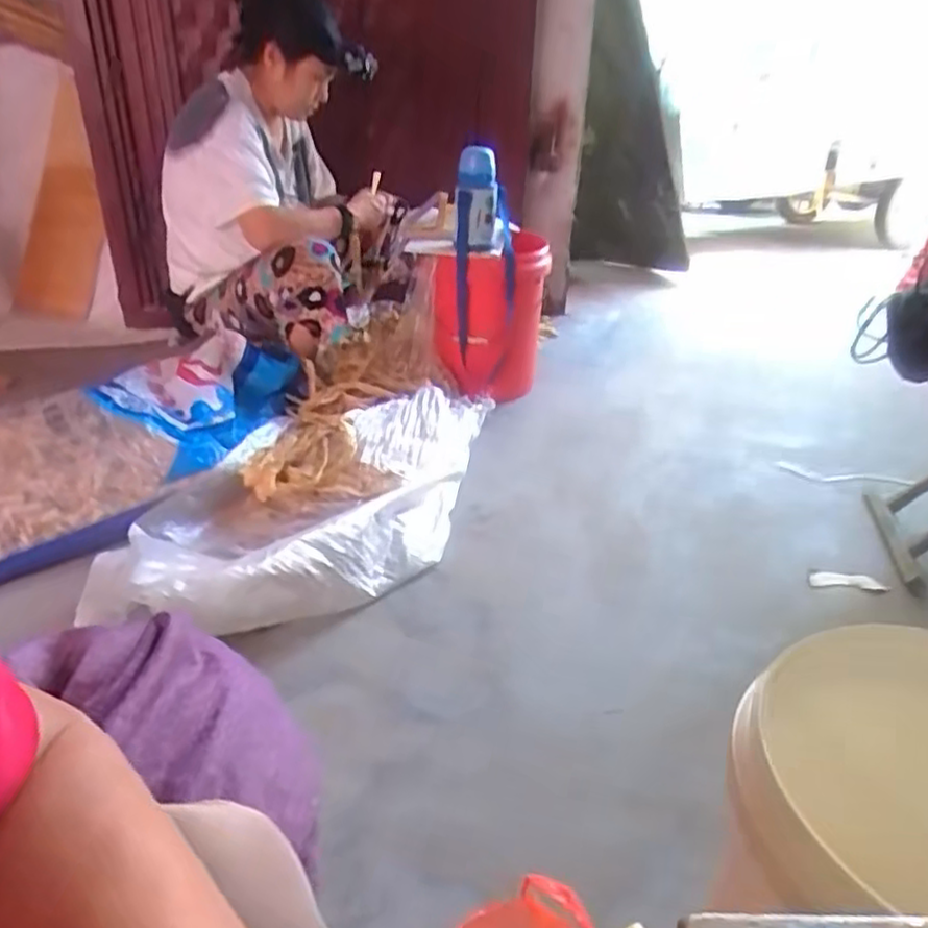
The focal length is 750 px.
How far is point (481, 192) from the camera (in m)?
1.468
